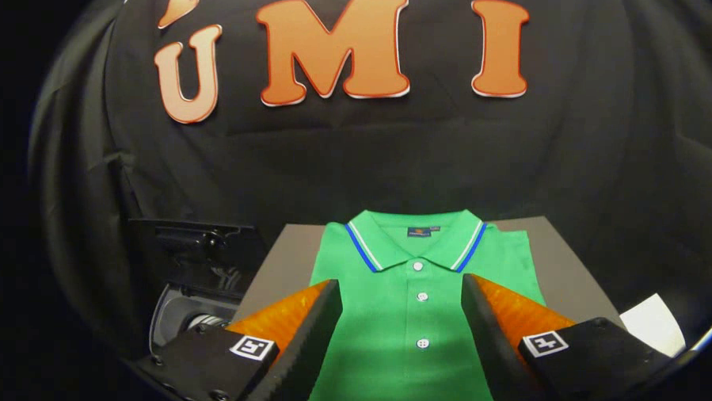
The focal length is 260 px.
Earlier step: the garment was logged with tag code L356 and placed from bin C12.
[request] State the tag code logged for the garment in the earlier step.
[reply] L356
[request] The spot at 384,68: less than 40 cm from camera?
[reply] no
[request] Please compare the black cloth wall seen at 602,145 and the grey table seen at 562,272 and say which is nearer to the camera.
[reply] That would be the grey table.
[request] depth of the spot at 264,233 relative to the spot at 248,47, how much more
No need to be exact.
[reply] The spot at 264,233 sits 38 cm further back.
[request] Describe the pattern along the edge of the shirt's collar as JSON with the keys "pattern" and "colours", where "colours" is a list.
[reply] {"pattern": "stripes", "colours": ["blue", "white"]}
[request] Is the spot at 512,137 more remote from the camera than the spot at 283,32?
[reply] yes
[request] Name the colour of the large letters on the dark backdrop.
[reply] Orange
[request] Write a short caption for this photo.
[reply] Gripper over a folded polo shirt
